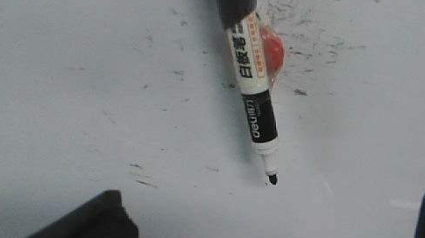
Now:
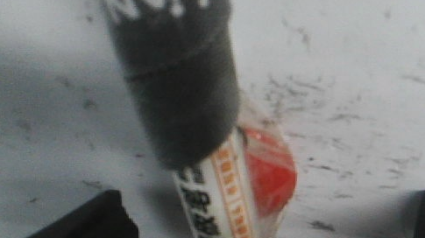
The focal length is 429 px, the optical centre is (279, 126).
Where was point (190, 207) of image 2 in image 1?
[236, 49]
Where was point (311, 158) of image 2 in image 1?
[290, 47]
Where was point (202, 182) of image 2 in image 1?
[242, 32]
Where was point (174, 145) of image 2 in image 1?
[232, 11]
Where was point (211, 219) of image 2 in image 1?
[246, 53]
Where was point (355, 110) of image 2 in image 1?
[308, 17]
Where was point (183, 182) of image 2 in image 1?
[233, 34]
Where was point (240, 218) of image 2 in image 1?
[258, 56]
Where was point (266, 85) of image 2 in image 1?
[267, 6]
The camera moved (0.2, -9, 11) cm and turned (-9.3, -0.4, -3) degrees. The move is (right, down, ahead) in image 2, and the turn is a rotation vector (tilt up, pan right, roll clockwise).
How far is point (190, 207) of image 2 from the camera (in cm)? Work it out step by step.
Match in image 1: (236, 49)
Lens distortion: small
With the camera's turn undone = (236, 49) rotated by (9.3, 0.4, 3) degrees = (243, -28)
Parallax in y = -28 − 207 = -235 px
Pixels from centre = -28 − 126 = -154 px
Depth = (focal length × move down − pixels from centre × move ahead) / parallax = (429 × (-9) − (-154) × 11) / (-235) = (-3861 − (-1694)) / (-235) = -2167 / (-235) = 9.2 cm
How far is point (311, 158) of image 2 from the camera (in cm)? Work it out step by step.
Match in image 1: (290, 47)
Lens distortion: small
With the camera's turn undone = (290, 47) rotated by (9.3, 0.4, 3) degrees = (300, -27)
Parallax in y = -27 − 158 = -185 px
Pixels from centre = -27 − 126 = -153 px
Depth = (focal length × move down − pixels from centre × move ahead) / parallax = (429 × (-9) − (-153) × 11) / (-185) = (-3861 − (-1683)) / (-185) = -2178 / (-185) = 11.8 cm
